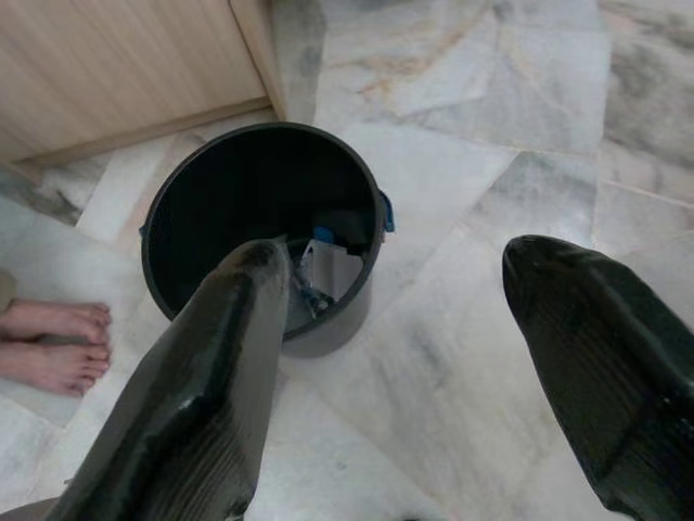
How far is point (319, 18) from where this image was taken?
3.273ft

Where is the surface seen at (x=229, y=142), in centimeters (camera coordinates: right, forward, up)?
(-14.4, 56.1, 14.3)

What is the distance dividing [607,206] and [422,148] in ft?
1.12

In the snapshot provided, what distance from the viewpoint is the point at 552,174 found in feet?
2.60

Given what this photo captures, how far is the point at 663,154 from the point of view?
78.0cm

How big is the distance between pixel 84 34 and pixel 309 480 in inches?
29.18

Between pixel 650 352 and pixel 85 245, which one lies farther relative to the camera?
pixel 85 245

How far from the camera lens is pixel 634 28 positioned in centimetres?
87.8

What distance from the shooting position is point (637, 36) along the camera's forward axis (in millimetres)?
871

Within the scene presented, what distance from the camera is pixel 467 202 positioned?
2.597 ft

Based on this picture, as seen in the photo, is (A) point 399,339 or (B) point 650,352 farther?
(A) point 399,339

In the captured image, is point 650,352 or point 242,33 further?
point 242,33

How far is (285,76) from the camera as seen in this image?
95.4 centimetres

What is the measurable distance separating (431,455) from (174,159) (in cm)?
74.6

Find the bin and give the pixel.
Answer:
(260, 216)

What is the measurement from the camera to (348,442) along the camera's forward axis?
2.196 ft

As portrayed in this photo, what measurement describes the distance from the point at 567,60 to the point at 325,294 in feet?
2.22

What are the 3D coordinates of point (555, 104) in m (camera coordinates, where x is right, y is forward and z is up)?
(0.410, 0.842, 0.289)
